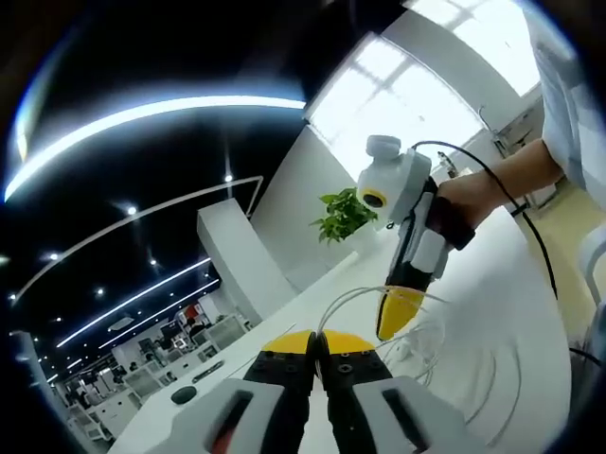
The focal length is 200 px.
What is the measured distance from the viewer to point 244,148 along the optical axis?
266.3 centimetres

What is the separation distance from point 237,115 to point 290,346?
2.707 m

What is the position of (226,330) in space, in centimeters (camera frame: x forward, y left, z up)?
(191.0, 95.7, -101.2)

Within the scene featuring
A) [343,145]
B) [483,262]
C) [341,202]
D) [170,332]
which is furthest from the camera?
[170,332]

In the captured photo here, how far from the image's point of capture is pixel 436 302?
0.189 m

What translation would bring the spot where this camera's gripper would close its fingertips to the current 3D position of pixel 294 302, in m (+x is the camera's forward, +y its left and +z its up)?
(0.894, 0.094, -0.281)

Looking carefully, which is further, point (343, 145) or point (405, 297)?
point (343, 145)

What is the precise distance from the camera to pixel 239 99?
1.532m

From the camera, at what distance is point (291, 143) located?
315.6 centimetres

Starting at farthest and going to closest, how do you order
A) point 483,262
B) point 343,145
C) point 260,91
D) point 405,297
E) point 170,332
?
point 170,332, point 343,145, point 260,91, point 483,262, point 405,297

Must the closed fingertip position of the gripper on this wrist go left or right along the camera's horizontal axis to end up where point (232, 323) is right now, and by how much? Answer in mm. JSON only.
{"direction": "left", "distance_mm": 903}

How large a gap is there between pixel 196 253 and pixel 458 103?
5.477 m

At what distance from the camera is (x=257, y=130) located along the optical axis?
2479mm

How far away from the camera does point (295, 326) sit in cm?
50.1

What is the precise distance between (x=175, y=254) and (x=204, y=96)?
11.507ft

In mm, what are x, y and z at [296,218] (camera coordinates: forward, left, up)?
(3480, 287, 367)

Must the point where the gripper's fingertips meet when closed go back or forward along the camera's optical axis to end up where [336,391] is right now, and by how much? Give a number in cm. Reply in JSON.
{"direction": "back", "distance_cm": 6.6}

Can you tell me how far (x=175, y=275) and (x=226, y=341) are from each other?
3223mm

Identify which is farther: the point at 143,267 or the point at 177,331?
the point at 177,331

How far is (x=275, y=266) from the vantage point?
3.030 meters

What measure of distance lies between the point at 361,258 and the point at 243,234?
244.7cm

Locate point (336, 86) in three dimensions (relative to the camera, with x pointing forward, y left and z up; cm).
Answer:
(216.5, -32.0, 210.2)

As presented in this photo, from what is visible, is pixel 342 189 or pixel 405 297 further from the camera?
pixel 342 189

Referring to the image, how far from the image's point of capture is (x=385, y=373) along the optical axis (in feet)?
0.205

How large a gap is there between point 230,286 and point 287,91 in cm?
293.5

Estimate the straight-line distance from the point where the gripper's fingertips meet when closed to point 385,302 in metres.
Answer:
0.066

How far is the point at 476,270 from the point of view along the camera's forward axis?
174 mm
